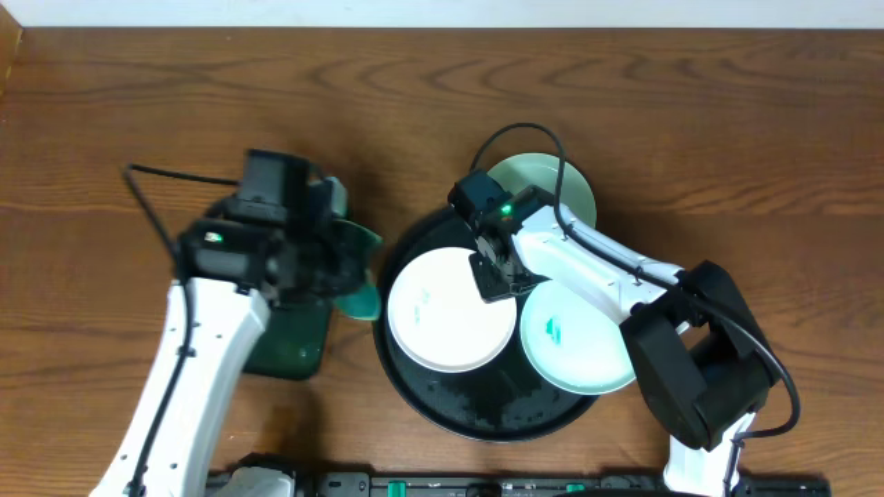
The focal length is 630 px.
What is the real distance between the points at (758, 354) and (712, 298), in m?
0.064
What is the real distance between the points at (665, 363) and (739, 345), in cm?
6.6
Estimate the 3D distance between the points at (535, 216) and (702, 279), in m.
0.192
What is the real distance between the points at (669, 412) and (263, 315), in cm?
33.6
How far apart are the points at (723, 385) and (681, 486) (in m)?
0.222
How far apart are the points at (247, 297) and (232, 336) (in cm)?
3.1
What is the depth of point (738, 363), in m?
0.493
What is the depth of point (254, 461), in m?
0.697
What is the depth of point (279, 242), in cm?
52.8
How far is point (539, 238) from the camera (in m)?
0.609
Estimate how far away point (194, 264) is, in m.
0.491
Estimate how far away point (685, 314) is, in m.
0.517
